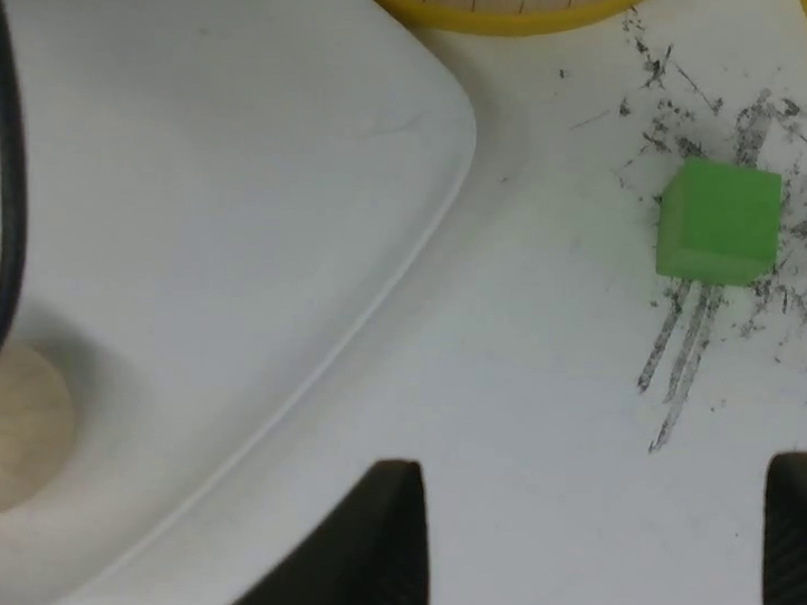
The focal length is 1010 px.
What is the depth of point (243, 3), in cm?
37.8
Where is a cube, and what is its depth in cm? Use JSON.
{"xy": [721, 198], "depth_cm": 35.4}
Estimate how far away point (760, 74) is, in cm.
41.2
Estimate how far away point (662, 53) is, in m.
0.408
